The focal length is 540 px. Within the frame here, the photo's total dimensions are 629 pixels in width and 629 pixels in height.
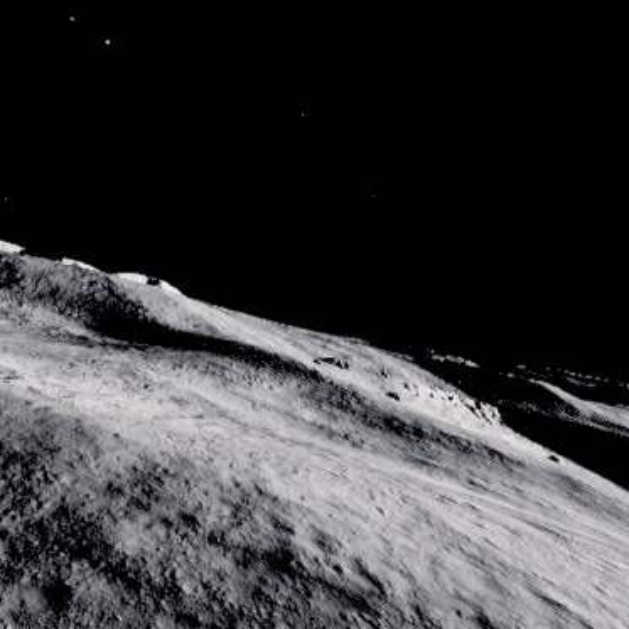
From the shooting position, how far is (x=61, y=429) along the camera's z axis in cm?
1546

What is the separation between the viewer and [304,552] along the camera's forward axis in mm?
11661

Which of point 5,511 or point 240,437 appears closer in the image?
point 5,511

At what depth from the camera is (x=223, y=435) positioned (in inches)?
915

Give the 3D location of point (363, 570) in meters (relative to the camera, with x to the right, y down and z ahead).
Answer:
(1.11, 5.57, 11.46)

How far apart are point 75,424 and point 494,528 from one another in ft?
45.2

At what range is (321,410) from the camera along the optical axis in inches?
2658

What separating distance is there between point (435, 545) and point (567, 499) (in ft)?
145

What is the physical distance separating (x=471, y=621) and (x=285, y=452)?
44.1ft

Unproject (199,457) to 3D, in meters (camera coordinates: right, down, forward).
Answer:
(-3.25, 4.31, 16.34)

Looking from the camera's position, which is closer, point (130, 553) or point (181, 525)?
point (130, 553)

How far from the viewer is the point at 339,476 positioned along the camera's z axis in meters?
20.0

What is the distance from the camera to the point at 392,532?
14.2 meters

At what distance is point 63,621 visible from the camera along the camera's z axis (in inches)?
320

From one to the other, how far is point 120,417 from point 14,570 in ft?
34.2

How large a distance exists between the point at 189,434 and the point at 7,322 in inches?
2811

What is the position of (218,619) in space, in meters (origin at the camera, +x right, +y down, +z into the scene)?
(-1.47, 4.93, 8.81)

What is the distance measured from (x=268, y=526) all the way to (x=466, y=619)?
4.71m

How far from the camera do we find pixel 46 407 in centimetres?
1696

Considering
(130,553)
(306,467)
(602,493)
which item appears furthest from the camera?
(602,493)

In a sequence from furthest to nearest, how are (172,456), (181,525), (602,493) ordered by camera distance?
(602,493) → (172,456) → (181,525)

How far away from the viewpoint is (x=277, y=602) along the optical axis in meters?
9.53

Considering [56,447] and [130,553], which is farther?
[56,447]
